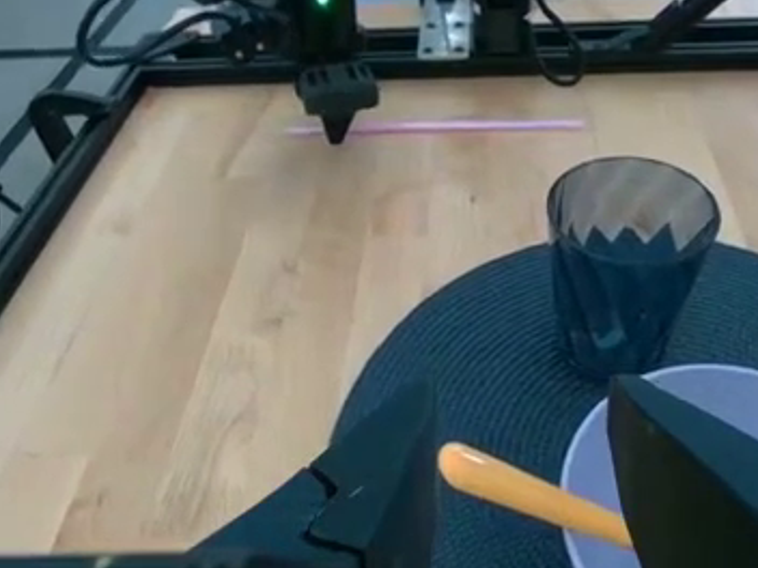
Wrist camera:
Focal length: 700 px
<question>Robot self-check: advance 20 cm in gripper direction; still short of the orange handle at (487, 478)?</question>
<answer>No.</answer>
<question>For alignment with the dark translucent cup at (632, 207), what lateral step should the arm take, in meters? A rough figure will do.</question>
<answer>0.09 m to the right.</answer>
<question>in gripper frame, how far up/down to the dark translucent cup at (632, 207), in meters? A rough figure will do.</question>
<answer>0.04 m down.</answer>
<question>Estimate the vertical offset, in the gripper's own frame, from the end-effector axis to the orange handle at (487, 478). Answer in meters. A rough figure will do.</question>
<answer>0.10 m down.</answer>
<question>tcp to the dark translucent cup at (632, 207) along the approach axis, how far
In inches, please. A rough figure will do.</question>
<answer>Roughly 12 in.</answer>
